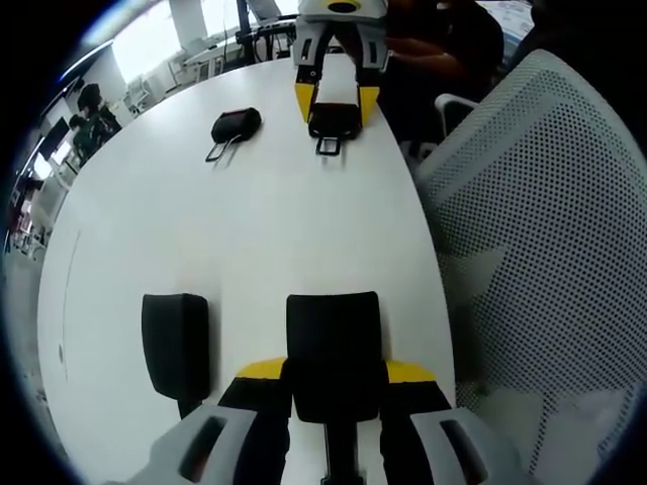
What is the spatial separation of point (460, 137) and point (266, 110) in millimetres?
235

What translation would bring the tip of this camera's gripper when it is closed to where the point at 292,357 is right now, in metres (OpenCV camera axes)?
(-0.024, -0.008, -0.018)

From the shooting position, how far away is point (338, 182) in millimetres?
173

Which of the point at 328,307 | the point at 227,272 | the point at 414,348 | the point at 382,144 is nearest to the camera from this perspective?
the point at 328,307

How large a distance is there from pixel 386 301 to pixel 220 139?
23.3 cm

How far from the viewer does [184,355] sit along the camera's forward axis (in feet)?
0.320

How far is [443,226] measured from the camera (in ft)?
0.532

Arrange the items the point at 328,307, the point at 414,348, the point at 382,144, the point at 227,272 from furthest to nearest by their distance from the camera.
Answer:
the point at 382,144 > the point at 227,272 > the point at 414,348 > the point at 328,307

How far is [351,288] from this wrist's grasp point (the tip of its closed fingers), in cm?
4.6

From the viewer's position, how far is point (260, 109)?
0.749 feet

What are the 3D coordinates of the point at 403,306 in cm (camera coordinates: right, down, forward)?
(4.8, 3.4, 13.5)

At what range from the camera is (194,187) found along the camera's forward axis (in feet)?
0.587

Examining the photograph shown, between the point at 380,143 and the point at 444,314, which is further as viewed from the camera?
the point at 380,143

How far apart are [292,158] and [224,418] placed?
7.91 inches

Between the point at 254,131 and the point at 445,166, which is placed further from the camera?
the point at 254,131

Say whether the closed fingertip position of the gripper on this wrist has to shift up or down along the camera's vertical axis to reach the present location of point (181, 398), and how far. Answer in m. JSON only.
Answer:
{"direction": "down", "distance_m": 0.035}

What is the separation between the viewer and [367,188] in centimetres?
17.1

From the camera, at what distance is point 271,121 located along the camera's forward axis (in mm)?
214

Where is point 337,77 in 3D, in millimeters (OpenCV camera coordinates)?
(7, -301, 267)

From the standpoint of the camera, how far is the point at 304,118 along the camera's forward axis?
0.640 ft

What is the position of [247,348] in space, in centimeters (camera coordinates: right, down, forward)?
(-5.7, 6.2, 12.6)

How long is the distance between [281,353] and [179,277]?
106 millimetres

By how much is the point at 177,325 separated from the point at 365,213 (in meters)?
0.155

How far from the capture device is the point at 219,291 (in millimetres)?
140

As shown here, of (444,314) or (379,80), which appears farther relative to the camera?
(379,80)

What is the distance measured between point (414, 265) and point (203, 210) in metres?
0.185

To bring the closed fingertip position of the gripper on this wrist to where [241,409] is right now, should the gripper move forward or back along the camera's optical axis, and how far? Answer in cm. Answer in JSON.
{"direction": "back", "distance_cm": 6.2}
